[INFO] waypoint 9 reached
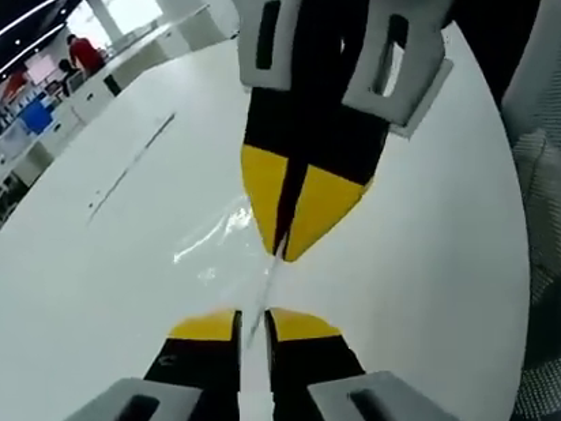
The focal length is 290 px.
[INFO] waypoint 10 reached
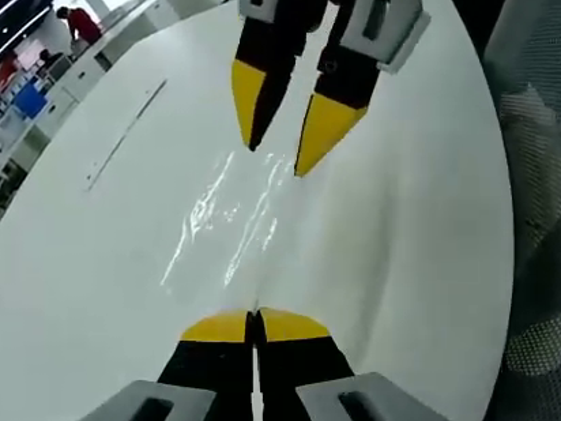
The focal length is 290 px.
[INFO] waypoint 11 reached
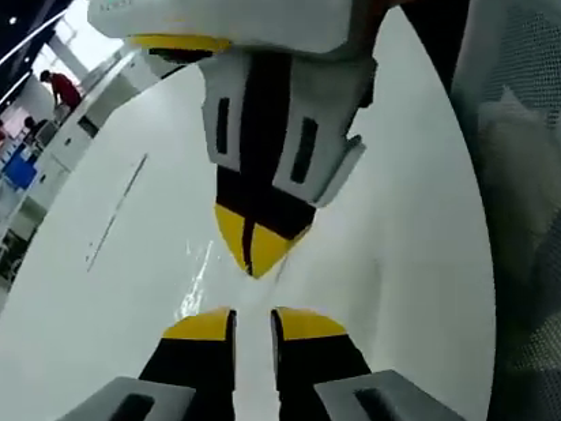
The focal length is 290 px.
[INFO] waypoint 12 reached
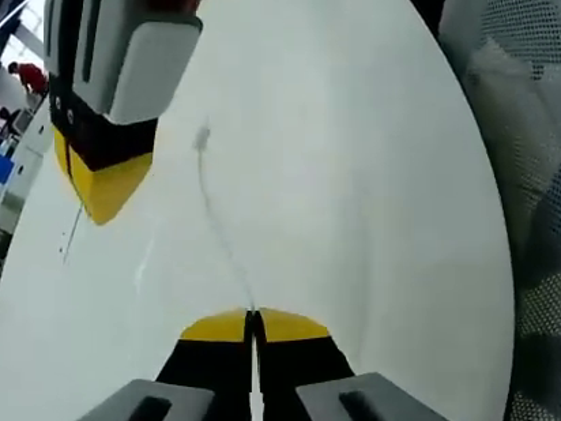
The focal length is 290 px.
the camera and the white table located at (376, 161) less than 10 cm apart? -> no
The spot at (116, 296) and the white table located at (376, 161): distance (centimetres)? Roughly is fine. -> Close to 31 cm.
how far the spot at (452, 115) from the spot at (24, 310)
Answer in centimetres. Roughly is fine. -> Approximately 79 cm.
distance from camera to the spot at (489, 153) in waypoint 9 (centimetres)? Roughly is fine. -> About 23 cm from the camera.
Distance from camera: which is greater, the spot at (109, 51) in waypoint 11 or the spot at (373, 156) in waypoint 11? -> That's the spot at (109, 51) in waypoint 11.
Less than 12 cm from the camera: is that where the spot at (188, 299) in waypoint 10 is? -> no
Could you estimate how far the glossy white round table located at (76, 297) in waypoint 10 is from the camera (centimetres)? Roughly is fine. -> It's about 30 cm away.
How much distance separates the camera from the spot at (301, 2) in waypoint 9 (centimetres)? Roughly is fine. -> Around 8 cm.
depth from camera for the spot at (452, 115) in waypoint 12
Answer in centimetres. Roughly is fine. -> Its depth is about 20 cm.
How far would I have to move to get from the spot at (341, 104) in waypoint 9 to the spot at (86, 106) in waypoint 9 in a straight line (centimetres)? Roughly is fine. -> About 260 cm.
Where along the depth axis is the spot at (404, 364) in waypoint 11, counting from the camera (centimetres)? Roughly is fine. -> The spot at (404, 364) in waypoint 11 sits about 17 cm away.
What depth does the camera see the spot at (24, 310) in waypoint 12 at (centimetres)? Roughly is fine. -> About 42 cm from the camera.
